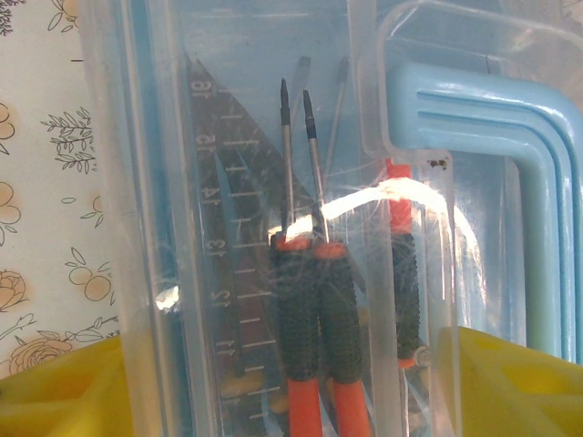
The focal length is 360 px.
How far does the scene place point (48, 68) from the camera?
166 millimetres

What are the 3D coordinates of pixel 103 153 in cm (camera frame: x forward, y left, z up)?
(17.3, 9.4, 3.2)

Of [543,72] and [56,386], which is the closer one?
[56,386]

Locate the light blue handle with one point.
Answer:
(492, 146)

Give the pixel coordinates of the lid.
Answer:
[173, 137]

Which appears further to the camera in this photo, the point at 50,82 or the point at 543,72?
the point at 543,72

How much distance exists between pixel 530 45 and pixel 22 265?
354 millimetres

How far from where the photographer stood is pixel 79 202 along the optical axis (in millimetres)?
172

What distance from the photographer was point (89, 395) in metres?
0.06

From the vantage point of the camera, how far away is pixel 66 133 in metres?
0.17

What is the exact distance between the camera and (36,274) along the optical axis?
0.17 m

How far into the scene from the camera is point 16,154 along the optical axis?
0.16 meters

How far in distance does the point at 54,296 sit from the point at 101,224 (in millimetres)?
41

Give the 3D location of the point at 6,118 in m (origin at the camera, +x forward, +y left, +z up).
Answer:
(0.161, 0.132, 0.046)

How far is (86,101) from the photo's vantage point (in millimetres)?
171

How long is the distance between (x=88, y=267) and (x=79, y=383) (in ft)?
0.41

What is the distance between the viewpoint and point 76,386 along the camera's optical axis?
67 millimetres

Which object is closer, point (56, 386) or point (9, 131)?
point (56, 386)

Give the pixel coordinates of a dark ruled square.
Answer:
(219, 182)

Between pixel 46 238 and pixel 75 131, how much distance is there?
5.4 centimetres
